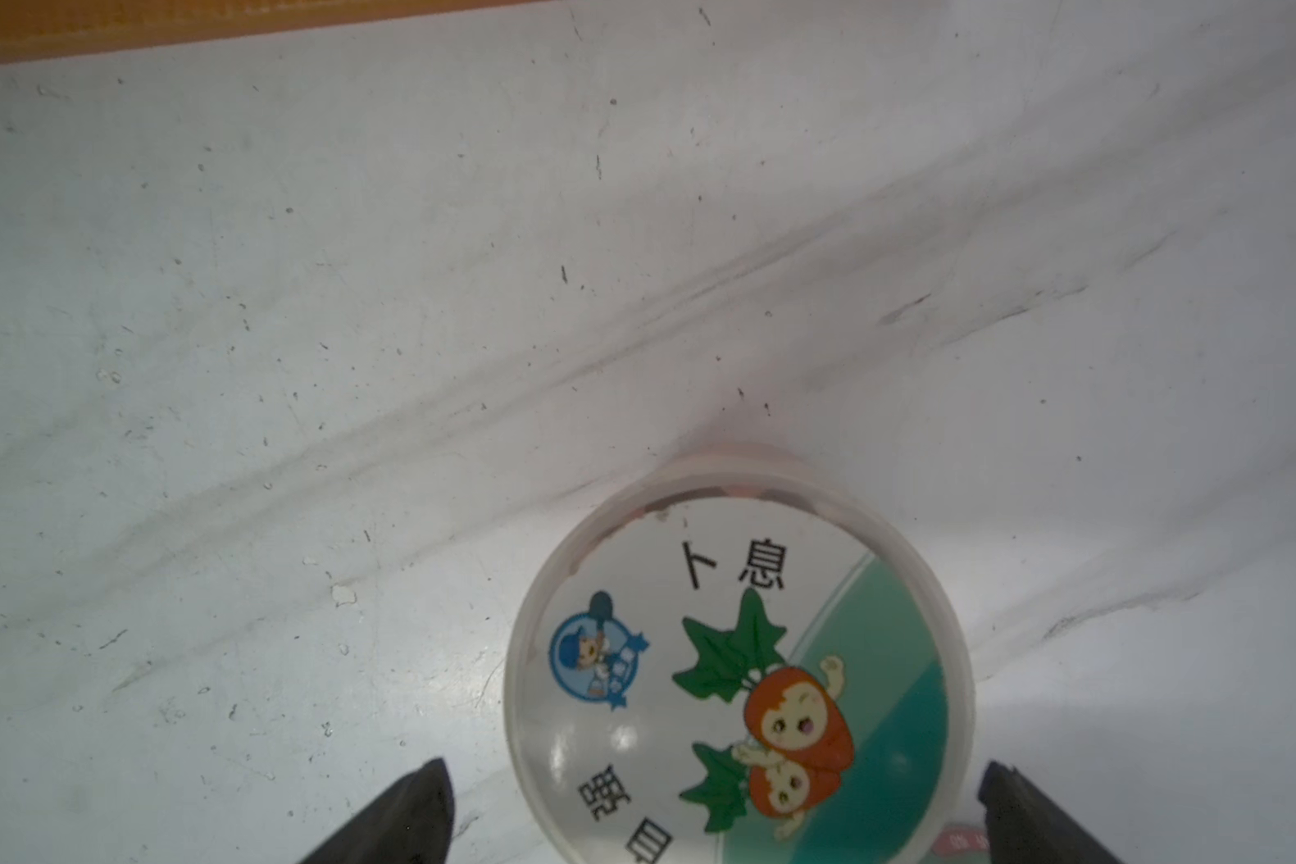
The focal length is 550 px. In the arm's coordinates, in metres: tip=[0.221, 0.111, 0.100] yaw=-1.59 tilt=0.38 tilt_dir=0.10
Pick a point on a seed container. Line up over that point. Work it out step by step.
Seed container: pixel (741, 703)
Spot straight below the gripper: (716, 794)
Offset right in the image ≈ 0.004 m
Offset up in the image ≈ 0.015 m
Image right, in the arm's axes = (cos(yaw), sin(yaw)) = (cos(-1.59), sin(-1.59)) = (-0.019, -1.000)
Image up, in the arm's axes = (-sin(yaw), cos(yaw)) = (1.000, -0.019)
Move = offset right × image right + offset up × image up = 0.004 × (-0.019, -1.000) + 0.015 × (1.000, -0.019) = (0.015, -0.004) m
Goal = tip + move = (0.221, 0.111) + (0.015, -0.004) = (0.236, 0.107) m
Distance to move = √(0.015² + (-0.004)²) = 0.016 m
Lined up already (within 0.02 m)? 0.016 < 0.02, so yes
